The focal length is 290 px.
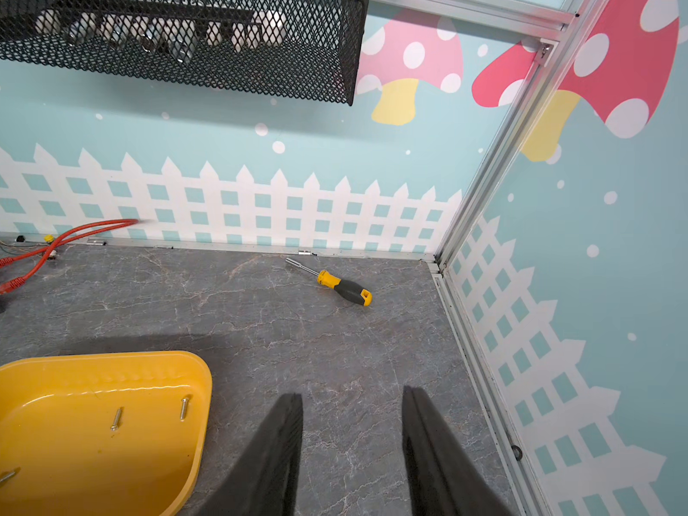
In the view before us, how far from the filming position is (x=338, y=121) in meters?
0.49

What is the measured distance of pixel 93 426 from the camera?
0.37 meters

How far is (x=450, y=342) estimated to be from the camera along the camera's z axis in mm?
536

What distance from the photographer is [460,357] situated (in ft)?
1.70

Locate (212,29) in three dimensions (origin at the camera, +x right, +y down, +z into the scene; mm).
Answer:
(-120, -195, 262)

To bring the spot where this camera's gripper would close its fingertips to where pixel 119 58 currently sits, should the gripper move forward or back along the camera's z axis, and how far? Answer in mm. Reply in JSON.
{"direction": "forward", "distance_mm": 157}

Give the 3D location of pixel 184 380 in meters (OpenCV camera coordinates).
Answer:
(-0.218, 0.156, 0.407)

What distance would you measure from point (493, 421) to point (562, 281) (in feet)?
0.77

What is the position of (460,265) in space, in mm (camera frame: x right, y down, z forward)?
(277, 16, 678)

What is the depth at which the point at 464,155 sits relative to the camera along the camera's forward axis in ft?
1.79

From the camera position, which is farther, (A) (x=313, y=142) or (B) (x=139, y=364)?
(A) (x=313, y=142)

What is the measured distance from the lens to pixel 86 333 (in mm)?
440

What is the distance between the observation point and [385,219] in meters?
0.64

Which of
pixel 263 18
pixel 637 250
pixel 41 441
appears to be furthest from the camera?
pixel 41 441

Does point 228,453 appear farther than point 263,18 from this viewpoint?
Yes

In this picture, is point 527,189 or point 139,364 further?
point 527,189

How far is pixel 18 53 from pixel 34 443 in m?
0.38

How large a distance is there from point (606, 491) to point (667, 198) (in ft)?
1.10

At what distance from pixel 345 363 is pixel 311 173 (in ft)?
1.07

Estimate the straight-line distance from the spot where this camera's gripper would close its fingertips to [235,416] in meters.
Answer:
0.37

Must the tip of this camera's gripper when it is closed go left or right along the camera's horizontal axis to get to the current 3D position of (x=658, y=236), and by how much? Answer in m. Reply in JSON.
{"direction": "right", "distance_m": 0.341}

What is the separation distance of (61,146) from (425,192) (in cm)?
63.6

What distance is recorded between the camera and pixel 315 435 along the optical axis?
1.316 feet

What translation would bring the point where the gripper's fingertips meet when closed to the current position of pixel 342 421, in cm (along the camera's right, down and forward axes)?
(-0.5, 16.9, 32.2)

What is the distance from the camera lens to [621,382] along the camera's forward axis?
339mm

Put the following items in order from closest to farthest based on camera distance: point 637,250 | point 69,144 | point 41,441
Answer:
point 637,250 < point 41,441 < point 69,144

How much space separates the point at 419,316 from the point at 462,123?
341mm
